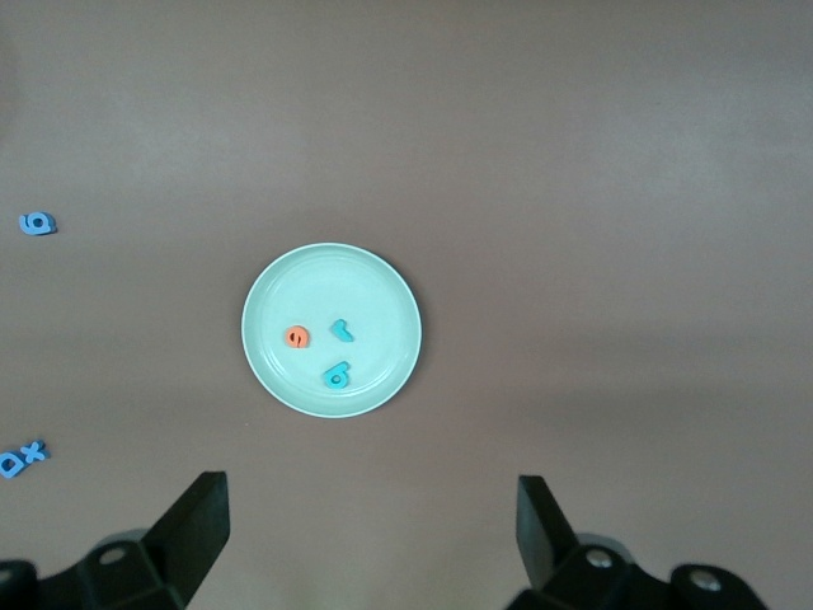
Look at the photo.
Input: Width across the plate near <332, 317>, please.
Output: ~198 mm
